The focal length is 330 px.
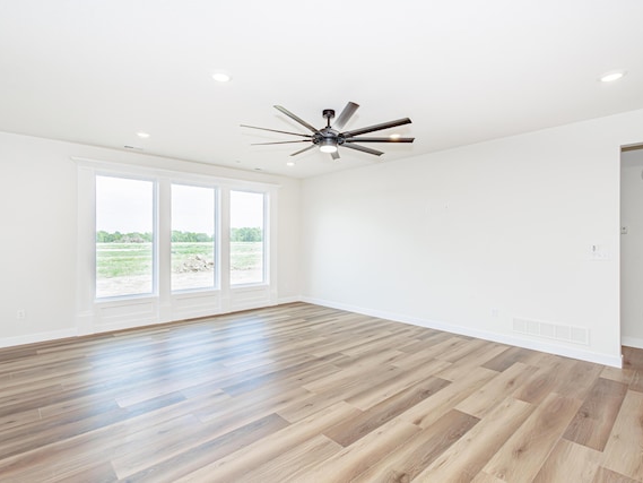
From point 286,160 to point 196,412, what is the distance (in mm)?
4158

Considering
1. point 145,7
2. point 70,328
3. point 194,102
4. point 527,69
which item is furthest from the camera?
point 70,328

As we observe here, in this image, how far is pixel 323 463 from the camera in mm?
2082

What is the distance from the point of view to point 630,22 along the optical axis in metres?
2.13

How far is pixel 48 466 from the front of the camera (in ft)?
6.71

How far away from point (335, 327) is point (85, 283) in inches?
149

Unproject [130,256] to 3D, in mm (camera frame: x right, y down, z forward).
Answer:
(-3105, 238, 5443)

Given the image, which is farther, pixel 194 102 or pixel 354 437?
pixel 194 102

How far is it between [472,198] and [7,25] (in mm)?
5080

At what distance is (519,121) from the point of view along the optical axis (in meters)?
3.89

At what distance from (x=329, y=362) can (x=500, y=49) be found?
131 inches

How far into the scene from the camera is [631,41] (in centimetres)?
233

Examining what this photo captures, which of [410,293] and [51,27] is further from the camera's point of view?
[410,293]

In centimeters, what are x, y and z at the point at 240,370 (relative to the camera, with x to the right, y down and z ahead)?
(-86, 137, 355)

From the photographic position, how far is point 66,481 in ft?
6.27

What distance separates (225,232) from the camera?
6.40m

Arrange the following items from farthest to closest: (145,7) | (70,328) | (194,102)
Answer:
(70,328), (194,102), (145,7)

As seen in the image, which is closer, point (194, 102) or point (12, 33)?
point (12, 33)

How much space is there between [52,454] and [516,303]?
491 cm

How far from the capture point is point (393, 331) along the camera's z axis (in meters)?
5.07

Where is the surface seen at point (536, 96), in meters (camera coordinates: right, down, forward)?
(2.09, -1.41, 3.23)

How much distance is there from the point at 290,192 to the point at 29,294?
476 centimetres

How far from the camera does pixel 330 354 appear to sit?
4.07 m
